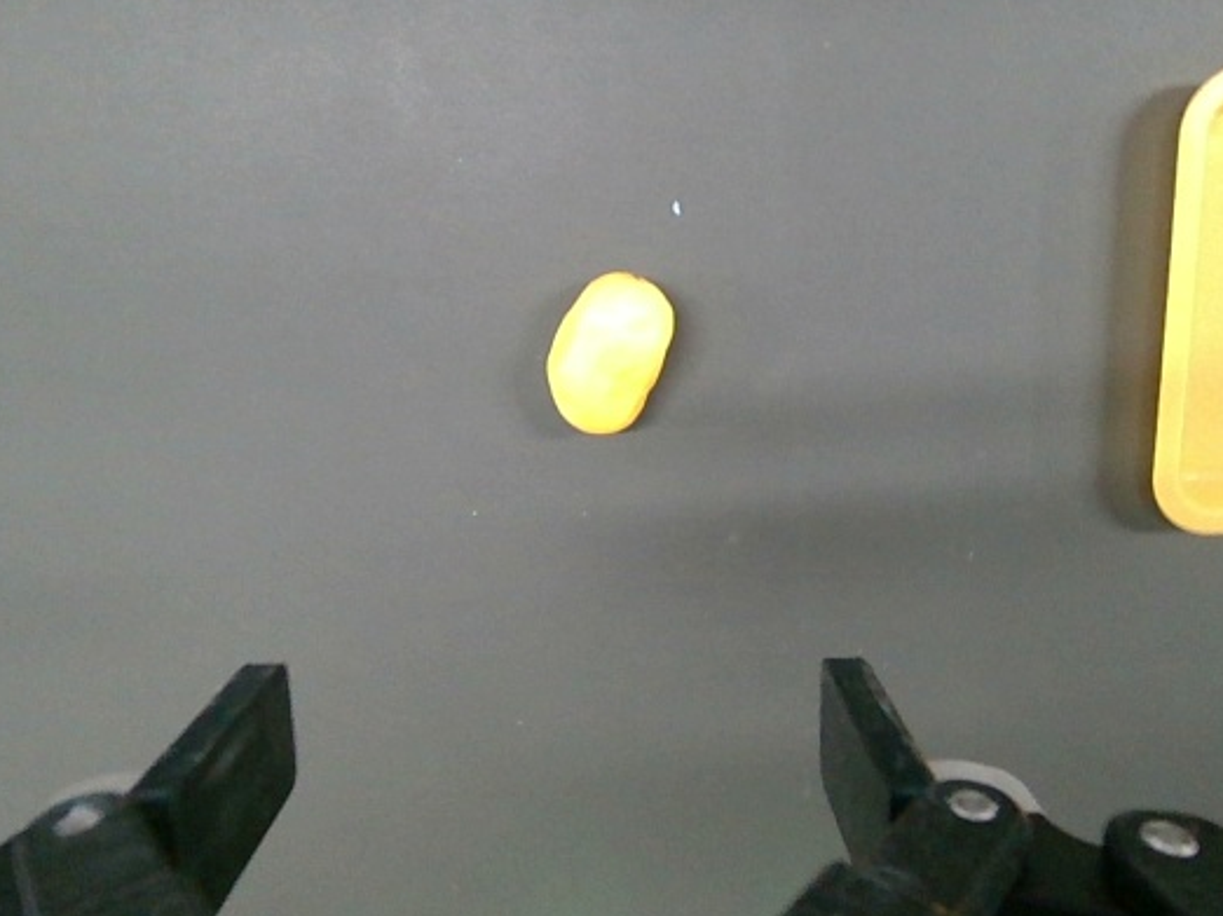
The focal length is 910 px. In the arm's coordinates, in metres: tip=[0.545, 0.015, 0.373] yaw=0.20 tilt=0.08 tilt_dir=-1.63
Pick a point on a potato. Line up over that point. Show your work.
Potato: pixel (612, 343)
Going straight down, the gripper lands at: (610, 390)
Error right in the image ≈ 0.001 m
Error up in the image ≈ 0.025 m
Image right, in the arm's axes = (cos(yaw), sin(yaw)) = (cos(0.20), sin(0.20)) = (0.980, 0.199)
Image up, in the arm's axes = (-sin(yaw), cos(yaw)) = (-0.199, 0.980)
Move = error right * image right + error up * image up = 0.001 * (0.980, 0.199) + 0.025 * (-0.199, 0.980) = (-0.004, 0.025) m
Target = tip + move = (0.545, 0.015) + (-0.004, 0.025) = (0.541, 0.040) m
Length of the move = sqrt((-0.004)^2 + 0.025^2) = 0.025 m
Lined up to begin with (within 0.02 m)? 0.025 >= 0.02, so no
